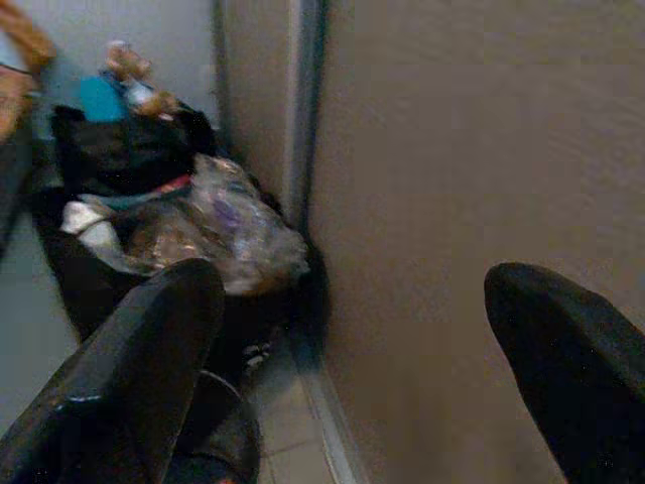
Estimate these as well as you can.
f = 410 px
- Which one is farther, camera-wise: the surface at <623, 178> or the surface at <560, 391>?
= surface at <623, 178>
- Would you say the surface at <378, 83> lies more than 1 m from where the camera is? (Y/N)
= N.
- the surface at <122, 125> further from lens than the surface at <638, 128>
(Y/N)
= Y.
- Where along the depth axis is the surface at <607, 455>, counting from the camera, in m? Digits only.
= 0.065
